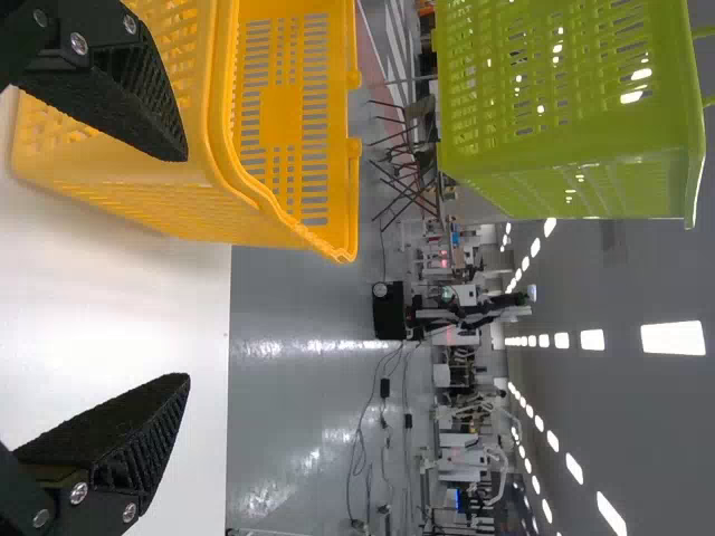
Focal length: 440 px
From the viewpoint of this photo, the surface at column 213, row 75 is 0.23 meters away.
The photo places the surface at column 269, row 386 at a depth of 2.20 meters.
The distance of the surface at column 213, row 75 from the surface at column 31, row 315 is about 0.22 meters.
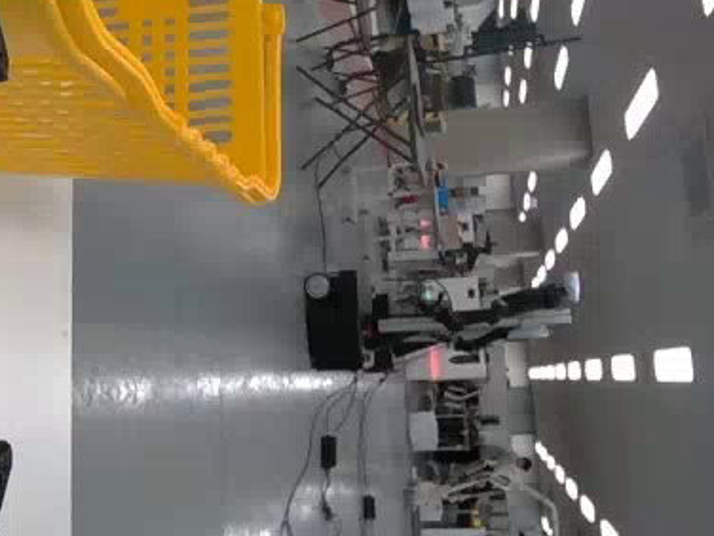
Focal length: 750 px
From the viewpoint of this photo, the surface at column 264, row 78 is 0.48 meters away.
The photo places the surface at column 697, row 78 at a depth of 5.15 meters.
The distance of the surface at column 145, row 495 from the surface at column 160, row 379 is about 0.37 meters.
